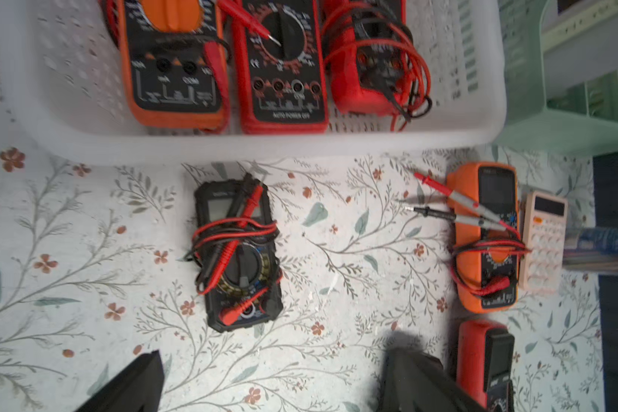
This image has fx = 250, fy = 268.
Approach-axis distance from fingertips to the white perforated basket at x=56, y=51, please. Give it in centimeters.
18.2
Moving forward 30 cm along where it's aimed, does the hand stay short of the orange multimeter at x=175, y=81? (yes/no)
no
What left-right shift would put the TCP in line with the white perforated basket? Give it in centimeters. Count right as positive.
-18.0
vertical offset, wrist-cam image, gripper line to the white perforated basket
Give it in centimeters. Positive means up.
+11.3
How far do I shift left or right to line up with the orange multimeter at x=175, y=81? Give it in centimeters. Count right as positive.
-7.7
According to the camera on the gripper, do we move up or down to point at the orange multimeter at x=175, y=81?
up
